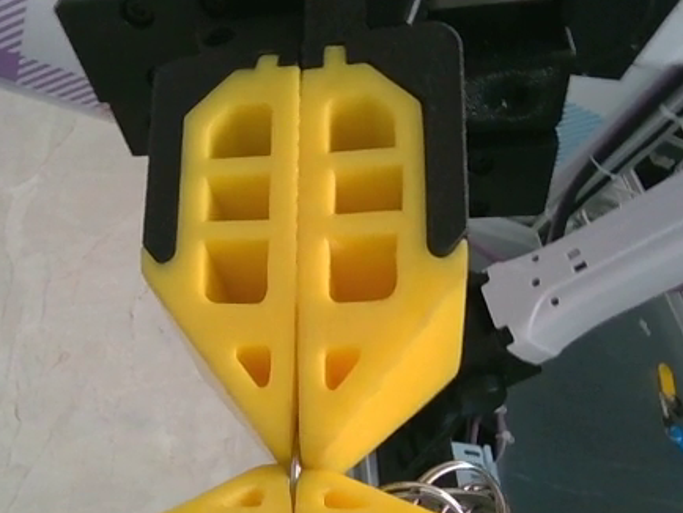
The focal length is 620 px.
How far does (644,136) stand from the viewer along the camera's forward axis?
711 millimetres

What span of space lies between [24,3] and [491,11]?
0.574 m

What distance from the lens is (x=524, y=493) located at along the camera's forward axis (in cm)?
55.5

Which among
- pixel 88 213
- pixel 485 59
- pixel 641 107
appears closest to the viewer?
pixel 485 59

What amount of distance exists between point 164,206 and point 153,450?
364mm

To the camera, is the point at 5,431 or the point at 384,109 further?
the point at 5,431

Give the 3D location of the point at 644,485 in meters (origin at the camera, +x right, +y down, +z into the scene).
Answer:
(0.301, 0.229, 0.636)

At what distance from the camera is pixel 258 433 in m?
0.087

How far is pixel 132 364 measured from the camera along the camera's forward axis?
0.447 meters

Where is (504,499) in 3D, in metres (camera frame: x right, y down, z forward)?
(0.137, 0.205, 0.529)

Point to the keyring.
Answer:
(295, 472)

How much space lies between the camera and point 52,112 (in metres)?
0.557

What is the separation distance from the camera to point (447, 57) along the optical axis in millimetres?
100

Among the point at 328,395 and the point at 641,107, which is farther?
the point at 641,107

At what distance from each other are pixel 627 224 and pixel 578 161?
38.8 cm

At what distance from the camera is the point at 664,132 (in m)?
0.705

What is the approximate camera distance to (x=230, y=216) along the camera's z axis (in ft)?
0.334

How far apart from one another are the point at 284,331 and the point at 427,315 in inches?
0.81
